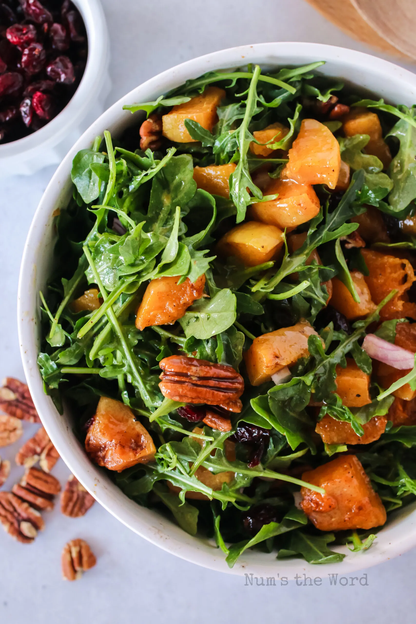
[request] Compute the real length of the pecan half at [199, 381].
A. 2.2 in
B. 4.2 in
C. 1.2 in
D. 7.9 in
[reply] C
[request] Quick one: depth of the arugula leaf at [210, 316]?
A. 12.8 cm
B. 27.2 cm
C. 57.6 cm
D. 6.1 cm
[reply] B
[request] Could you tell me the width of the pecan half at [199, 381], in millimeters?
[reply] 15 mm
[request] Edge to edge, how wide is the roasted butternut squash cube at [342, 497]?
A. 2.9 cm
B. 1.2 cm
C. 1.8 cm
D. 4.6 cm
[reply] A
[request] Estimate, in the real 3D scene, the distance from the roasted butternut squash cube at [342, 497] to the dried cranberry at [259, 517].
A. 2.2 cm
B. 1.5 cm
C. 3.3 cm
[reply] C
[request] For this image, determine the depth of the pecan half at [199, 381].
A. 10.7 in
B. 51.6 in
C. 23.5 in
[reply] A
